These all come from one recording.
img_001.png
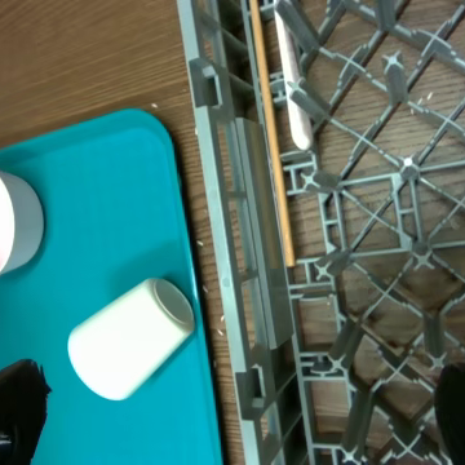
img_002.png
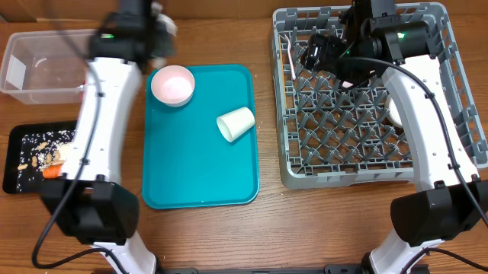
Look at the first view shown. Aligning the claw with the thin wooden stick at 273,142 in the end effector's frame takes twenty-three millimetres right and one millimetre up.
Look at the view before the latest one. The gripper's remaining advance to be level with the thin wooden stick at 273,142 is two hundred forty-one millimetres.
